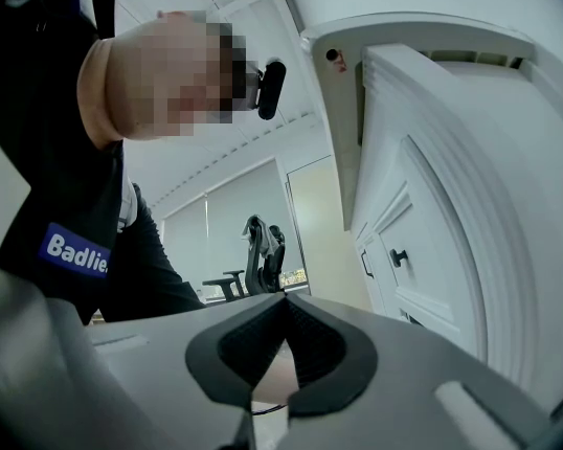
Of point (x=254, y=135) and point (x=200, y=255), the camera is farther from point (x=200, y=255).
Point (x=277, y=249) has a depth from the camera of 5.7 ft.
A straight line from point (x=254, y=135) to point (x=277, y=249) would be 7.0 ft long.
